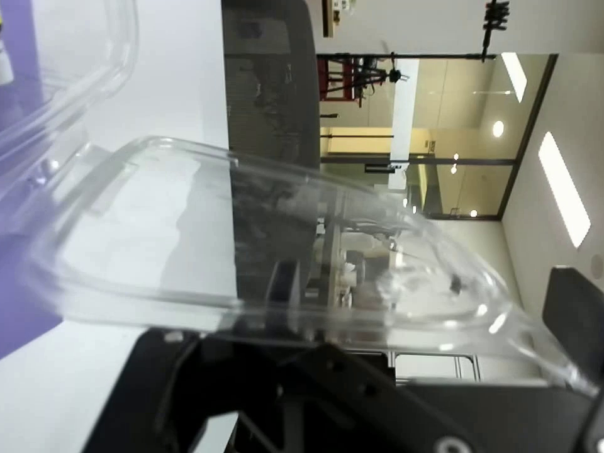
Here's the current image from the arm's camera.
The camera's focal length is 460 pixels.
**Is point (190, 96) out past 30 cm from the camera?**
Yes

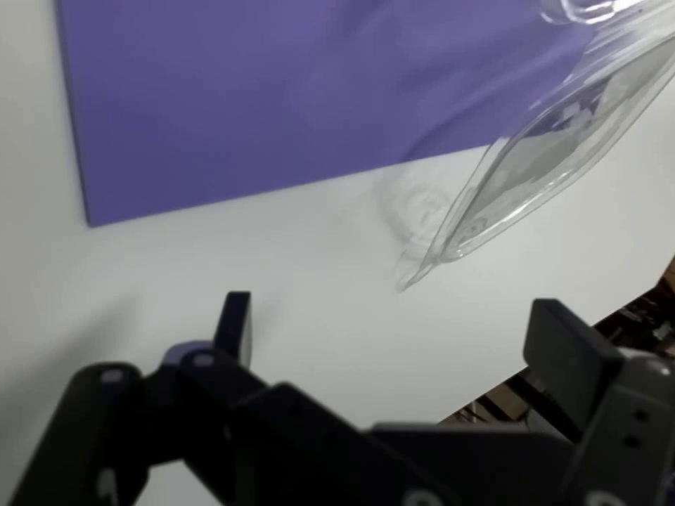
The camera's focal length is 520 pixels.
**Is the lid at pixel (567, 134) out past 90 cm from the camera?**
No

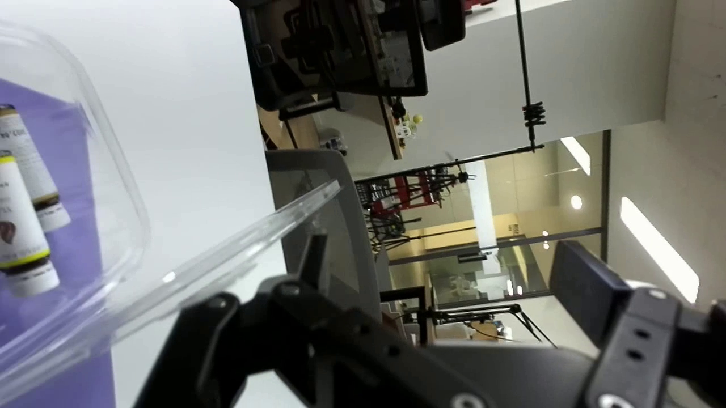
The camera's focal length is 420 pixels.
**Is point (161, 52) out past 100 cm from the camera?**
No

